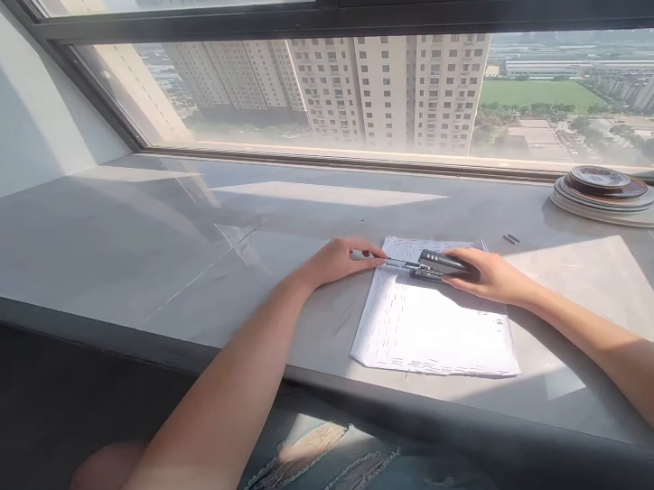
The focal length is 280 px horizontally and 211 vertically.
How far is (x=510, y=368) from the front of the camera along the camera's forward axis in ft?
1.048

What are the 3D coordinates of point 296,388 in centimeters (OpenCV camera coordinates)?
(-4.5, 34.2, 57.4)

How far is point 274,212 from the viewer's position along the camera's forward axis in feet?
2.334

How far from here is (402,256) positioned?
502 millimetres

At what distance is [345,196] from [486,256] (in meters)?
0.438

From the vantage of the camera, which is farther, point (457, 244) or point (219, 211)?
point (219, 211)

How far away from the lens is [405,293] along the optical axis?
44.1 cm

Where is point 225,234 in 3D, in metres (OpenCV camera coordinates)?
(-0.204, -0.033, 0.663)

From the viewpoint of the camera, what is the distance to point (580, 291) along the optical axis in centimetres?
37.1

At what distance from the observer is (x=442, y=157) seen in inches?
33.35

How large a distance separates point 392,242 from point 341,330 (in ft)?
0.754

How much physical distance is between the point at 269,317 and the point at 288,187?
53.8 cm

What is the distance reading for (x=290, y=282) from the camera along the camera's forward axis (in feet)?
1.393

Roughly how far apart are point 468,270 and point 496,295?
0.058 metres

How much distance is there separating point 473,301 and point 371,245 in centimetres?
19.7

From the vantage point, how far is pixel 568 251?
433 mm

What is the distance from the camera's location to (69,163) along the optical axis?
3.699 feet

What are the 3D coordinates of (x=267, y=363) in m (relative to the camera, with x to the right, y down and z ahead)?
(-0.064, 0.185, 0.383)

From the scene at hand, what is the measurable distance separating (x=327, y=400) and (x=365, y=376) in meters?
0.246
